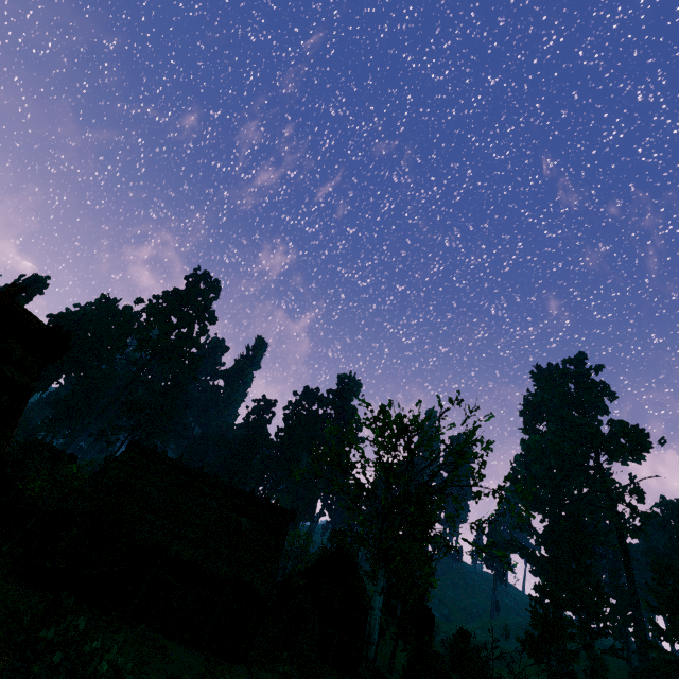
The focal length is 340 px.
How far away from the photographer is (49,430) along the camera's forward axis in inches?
2633

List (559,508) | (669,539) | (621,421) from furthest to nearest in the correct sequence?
(669,539), (559,508), (621,421)

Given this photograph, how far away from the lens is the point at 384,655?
54094 mm

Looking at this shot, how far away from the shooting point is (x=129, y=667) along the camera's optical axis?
1222cm

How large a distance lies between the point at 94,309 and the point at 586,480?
113 metres

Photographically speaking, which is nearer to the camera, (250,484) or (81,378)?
(81,378)

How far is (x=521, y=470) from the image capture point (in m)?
79.2

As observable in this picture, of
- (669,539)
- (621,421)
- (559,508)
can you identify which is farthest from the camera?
(669,539)

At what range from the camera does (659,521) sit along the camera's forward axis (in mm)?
73812

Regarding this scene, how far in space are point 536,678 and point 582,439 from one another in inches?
1780

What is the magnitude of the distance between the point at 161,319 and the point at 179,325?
3.85m

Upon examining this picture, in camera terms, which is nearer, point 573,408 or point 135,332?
point 135,332

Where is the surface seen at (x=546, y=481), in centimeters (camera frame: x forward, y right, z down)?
(7081, 4326, 2954)

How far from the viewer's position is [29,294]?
6881cm

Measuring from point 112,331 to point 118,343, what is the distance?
1134 centimetres

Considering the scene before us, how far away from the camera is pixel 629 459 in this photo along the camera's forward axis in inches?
2547

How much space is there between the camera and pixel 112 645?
1313 cm

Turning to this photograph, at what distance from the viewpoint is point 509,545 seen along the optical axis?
72.0m

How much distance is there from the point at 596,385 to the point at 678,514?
3165 centimetres

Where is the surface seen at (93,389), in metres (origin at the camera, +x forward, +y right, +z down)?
(72.69, -52.58, 10.79)

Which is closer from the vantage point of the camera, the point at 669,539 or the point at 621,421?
the point at 621,421

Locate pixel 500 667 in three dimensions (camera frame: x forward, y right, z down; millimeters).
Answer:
(58875, 27874, 56943)

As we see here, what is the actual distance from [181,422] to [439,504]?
238ft
